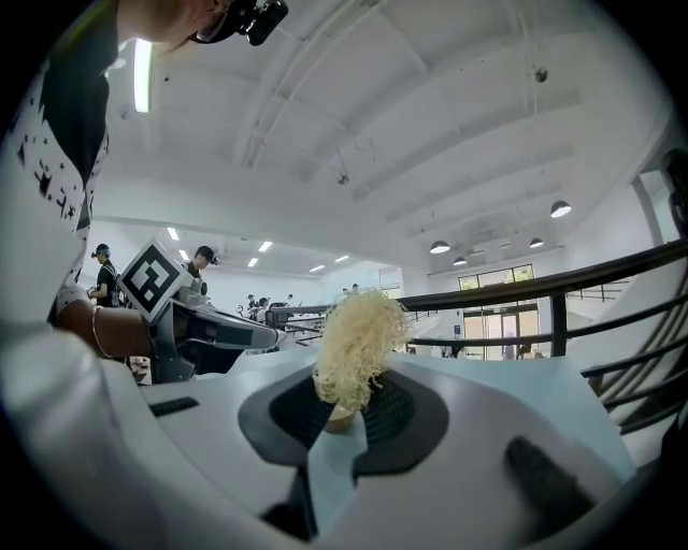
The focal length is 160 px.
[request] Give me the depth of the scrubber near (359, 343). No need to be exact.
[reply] 8 cm
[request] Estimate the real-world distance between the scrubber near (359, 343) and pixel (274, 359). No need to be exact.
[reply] 82 cm
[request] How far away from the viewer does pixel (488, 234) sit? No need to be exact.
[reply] 468 cm
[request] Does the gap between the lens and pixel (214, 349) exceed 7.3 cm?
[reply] Yes
